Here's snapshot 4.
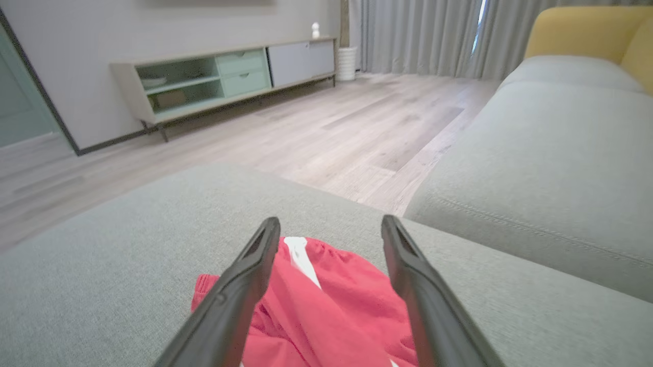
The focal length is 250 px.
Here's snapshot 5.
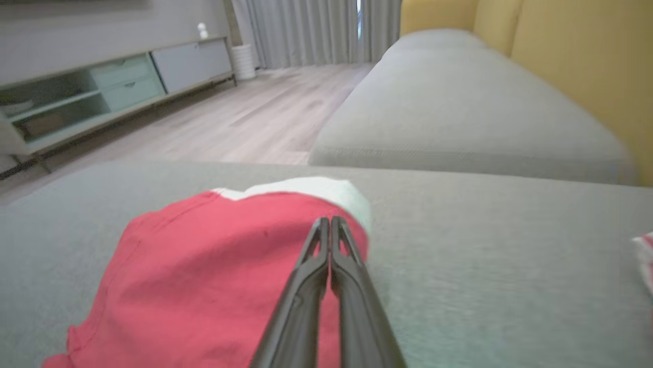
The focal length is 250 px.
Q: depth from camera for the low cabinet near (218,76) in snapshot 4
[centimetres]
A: 183.0 centimeters
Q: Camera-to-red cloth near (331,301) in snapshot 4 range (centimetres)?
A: 15.5 centimeters
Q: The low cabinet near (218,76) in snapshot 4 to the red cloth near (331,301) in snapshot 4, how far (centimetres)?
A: 210.5 centimeters
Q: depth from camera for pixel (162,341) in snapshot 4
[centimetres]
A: 19.9 centimeters
